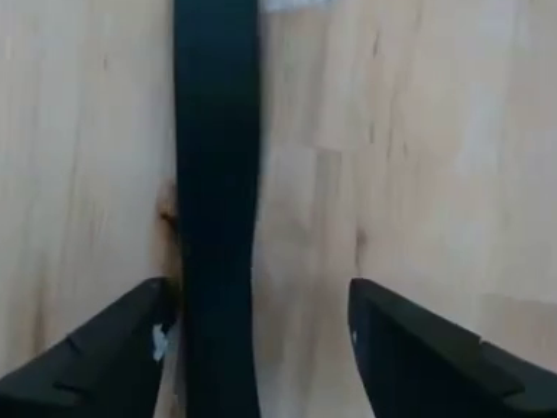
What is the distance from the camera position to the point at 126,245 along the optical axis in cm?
10.0

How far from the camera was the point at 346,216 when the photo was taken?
114 millimetres

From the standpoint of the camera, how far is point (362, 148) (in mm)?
116

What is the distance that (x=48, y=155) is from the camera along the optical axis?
0.096 meters

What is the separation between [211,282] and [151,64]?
5.0cm

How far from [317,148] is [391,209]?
0.024m

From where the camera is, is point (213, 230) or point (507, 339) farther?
point (507, 339)

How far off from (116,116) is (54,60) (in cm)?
1.8

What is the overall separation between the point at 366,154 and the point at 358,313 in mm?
38

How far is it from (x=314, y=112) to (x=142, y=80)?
0.040 meters

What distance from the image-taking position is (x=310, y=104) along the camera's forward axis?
11.2cm

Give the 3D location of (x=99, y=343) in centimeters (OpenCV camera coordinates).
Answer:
(-2.8, 2.1, 6.9)

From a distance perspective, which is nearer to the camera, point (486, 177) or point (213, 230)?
point (213, 230)

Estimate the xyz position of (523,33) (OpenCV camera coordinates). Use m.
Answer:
(0.063, -0.045, 0.131)

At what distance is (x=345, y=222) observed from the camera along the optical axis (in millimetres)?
114

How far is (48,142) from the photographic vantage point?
96 mm

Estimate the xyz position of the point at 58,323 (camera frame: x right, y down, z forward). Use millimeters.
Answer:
(-47, 25, 96)

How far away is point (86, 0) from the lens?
10.1cm

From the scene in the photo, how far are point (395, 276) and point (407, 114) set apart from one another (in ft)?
0.131

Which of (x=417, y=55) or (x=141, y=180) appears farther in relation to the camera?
(x=417, y=55)

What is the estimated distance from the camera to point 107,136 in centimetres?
9.9
